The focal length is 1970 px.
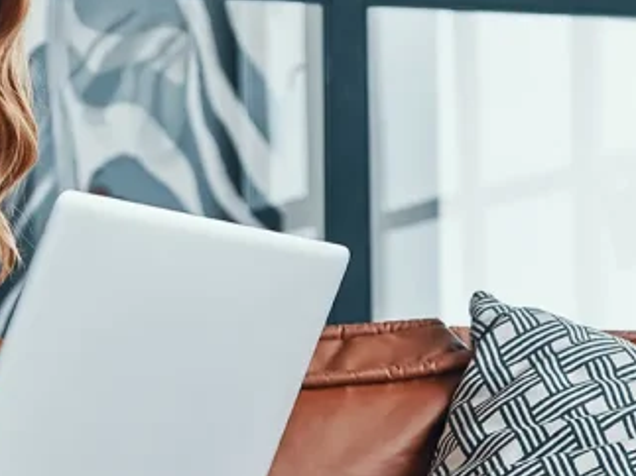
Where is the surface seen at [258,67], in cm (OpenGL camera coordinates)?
(-10, 28, -319)

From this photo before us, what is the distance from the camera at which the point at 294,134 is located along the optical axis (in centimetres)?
321

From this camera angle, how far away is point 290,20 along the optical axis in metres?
3.20

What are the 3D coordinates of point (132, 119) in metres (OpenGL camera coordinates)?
(-0.30, 0.19, -3.14)

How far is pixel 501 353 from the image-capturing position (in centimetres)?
221

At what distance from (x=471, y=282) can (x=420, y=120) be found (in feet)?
0.92

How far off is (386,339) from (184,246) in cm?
84

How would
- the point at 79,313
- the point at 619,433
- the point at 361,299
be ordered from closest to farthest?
1. the point at 79,313
2. the point at 619,433
3. the point at 361,299

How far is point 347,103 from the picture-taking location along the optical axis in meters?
3.21

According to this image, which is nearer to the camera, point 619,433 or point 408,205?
point 619,433

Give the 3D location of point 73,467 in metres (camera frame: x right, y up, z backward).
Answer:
(-0.19, -0.18, -1.50)

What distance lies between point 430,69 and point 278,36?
0.87ft

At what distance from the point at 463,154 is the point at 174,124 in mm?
498

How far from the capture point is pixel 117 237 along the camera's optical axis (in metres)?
1.43

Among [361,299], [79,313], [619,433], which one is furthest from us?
[361,299]

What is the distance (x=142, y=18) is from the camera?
314 centimetres

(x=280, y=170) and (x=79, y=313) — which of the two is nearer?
(x=79, y=313)

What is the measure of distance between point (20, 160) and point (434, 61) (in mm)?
1361

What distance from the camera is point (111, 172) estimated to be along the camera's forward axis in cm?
312

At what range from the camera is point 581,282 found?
337cm

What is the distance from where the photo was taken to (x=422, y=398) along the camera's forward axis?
2250 millimetres

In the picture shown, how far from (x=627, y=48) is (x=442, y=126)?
359mm

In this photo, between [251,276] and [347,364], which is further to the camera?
[347,364]
